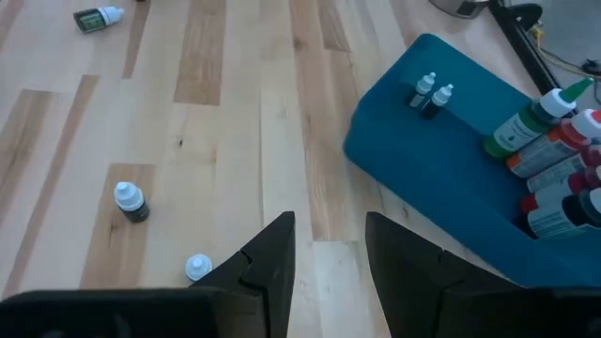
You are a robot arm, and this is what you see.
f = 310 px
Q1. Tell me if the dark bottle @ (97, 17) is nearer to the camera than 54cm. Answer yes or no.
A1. Yes

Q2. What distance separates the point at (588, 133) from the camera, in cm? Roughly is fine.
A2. About 30cm

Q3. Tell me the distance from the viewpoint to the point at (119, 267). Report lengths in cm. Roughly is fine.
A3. About 23cm

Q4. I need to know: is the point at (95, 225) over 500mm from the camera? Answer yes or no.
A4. No

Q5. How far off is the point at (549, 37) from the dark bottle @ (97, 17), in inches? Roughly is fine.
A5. About 28in

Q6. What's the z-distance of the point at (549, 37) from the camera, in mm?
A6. About 547mm

